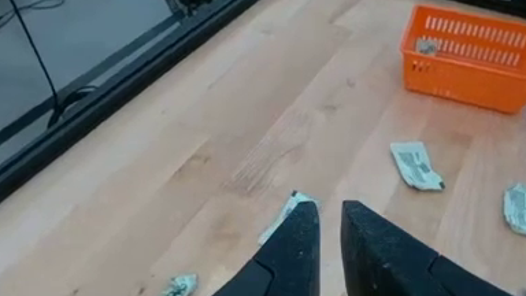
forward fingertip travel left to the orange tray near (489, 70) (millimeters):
351
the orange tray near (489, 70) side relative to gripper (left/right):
right
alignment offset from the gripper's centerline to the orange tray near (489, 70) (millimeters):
right: 198; down: 35
